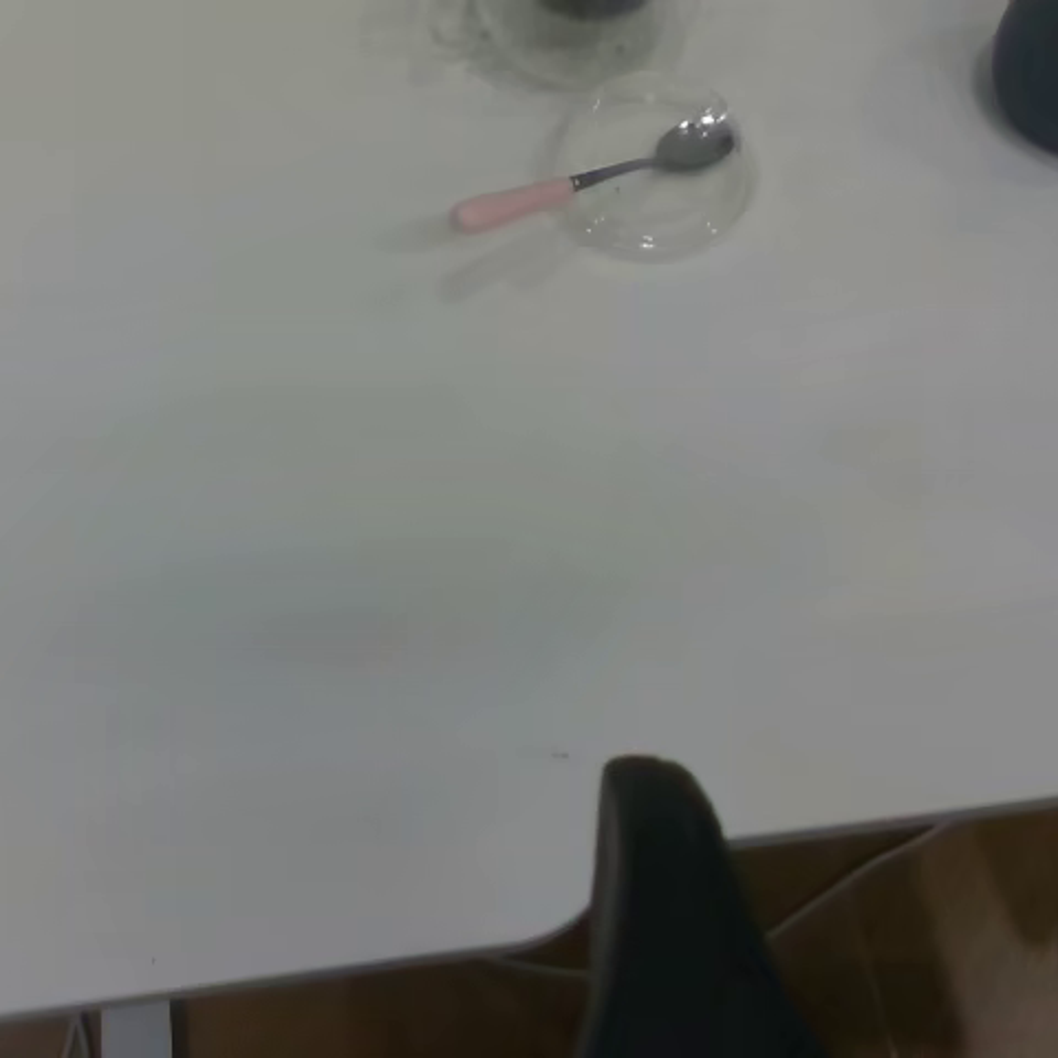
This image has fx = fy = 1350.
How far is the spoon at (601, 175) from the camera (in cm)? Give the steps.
Actual size ~ 12.5 cm
Edges: (454, 224), (732, 132)
Apparent size = sqrt((732 - 454)**2 + (224 - 132)**2) = 293 px
Distance = focal length * actual size / apparent size = 1350 * 12.5 / 293 = 57.6 cm
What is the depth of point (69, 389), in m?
0.54
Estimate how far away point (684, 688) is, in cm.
48.2
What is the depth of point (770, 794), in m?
0.47
